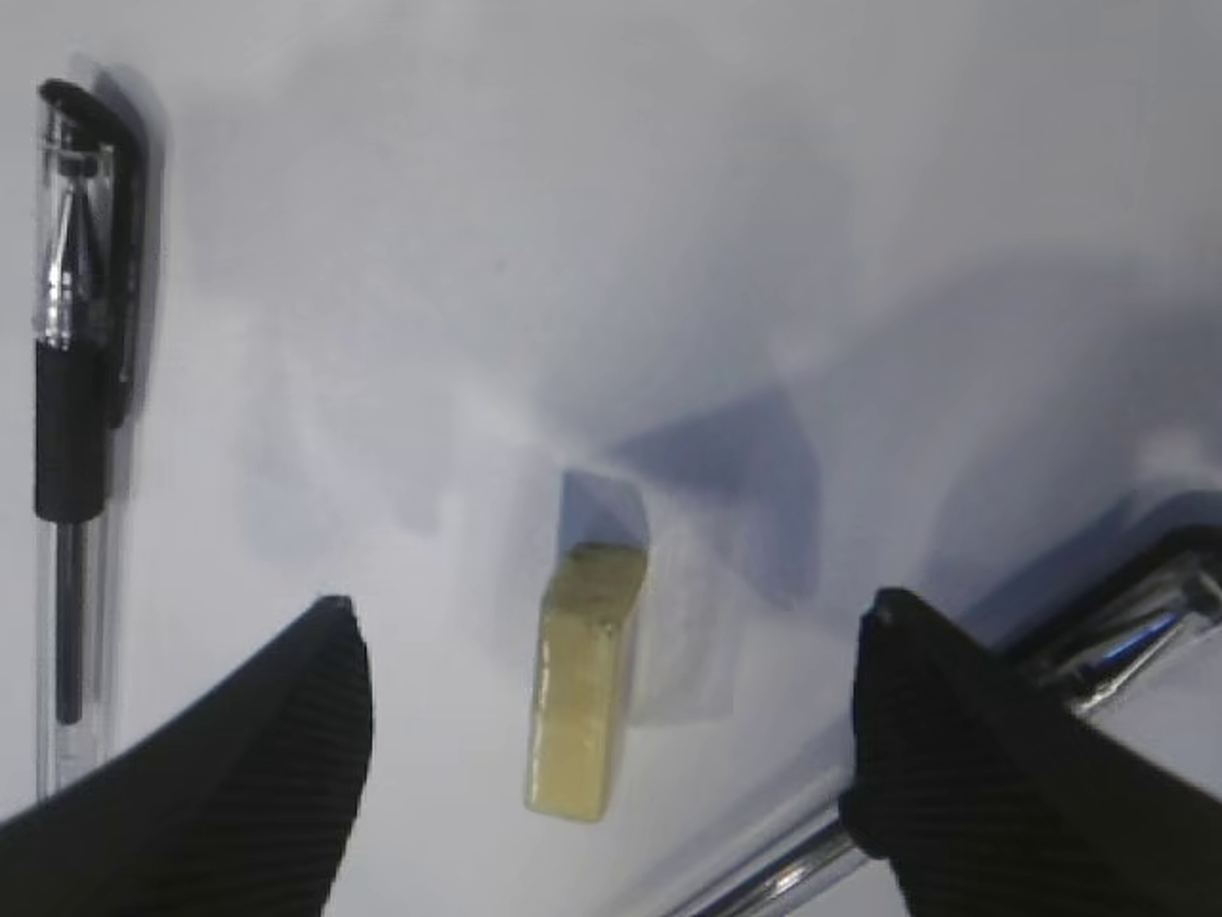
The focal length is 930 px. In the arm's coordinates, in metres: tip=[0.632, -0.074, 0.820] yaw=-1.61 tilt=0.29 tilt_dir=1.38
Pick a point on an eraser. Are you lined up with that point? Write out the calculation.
Eraser: pixel (579, 698)
Going straight down, the gripper lands at: (611, 606)
Gap right in the image ≈ -0.004 m
Gap up in the image ≈ -0.012 m
Image right, in the arm's axes = (cos(yaw), sin(yaw)) = (cos(-1.61), sin(-1.61)) = (-0.039, -0.999)
Image up, in the arm's axes = (-sin(yaw), cos(yaw)) = (0.999, -0.039)
Move = gap right * image right + gap up * image up = -0.004 * (-0.039, -0.999) + (-0.012) * (0.999, -0.039) = (-0.012, 0.004) m
New position = tip + move = (0.632, -0.074) + (-0.012, 0.004) = (0.620, -0.070) m
Length of the move = sqrt((-0.012)^2 + 0.004^2) = 0.013 m
Lined up (within 0.02 m)? 0.013 < 0.02, so yes
